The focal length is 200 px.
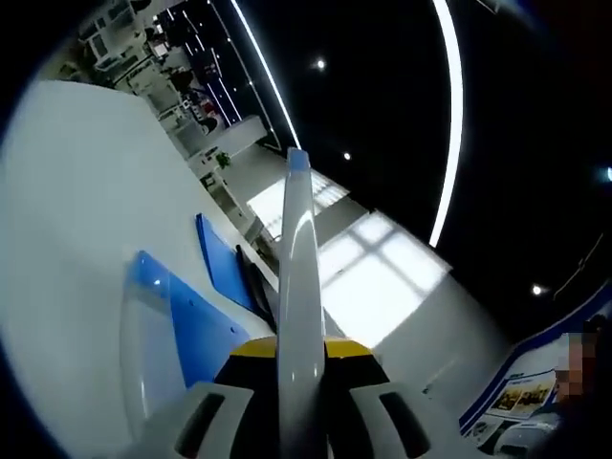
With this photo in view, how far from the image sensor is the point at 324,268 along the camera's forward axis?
2.996 m

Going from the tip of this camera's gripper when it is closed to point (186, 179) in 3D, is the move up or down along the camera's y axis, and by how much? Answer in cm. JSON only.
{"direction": "up", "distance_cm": 29.6}

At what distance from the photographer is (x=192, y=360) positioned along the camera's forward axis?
0.491ft

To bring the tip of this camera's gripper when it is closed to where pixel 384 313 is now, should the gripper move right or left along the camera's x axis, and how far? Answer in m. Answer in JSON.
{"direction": "right", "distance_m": 1.036}

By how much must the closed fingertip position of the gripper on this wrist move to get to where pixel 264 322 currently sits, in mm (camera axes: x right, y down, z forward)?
(-96, 151, 349)

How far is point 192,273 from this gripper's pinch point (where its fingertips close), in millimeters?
249

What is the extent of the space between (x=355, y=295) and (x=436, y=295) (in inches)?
44.71

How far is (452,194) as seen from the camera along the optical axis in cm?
160.8

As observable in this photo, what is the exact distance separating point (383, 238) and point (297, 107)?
3028 mm

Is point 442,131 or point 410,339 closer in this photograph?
point 442,131

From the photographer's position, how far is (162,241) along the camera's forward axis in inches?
9.88

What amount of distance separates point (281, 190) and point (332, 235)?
1.898 meters

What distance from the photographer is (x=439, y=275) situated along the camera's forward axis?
2.312 metres

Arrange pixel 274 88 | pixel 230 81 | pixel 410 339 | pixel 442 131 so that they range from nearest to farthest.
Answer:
pixel 442 131, pixel 410 339, pixel 274 88, pixel 230 81

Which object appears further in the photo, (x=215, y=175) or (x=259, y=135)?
(x=259, y=135)

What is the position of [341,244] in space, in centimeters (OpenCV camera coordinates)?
(60.3, 2.7, 314.8)

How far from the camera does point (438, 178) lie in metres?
1.995

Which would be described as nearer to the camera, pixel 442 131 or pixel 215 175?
pixel 442 131

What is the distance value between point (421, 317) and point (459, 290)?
27.66 inches

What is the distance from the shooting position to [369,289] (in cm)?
257.8

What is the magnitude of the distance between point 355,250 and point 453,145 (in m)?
2.088

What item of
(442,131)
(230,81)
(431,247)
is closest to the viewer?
(442,131)

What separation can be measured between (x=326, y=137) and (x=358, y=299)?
115.55 inches

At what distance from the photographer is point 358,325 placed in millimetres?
2335

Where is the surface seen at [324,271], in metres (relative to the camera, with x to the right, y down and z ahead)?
(0.313, 0.422, 2.970)

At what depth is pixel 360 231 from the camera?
10.417 ft

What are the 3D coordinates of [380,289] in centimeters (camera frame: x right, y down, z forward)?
(102.7, 62.5, 252.6)
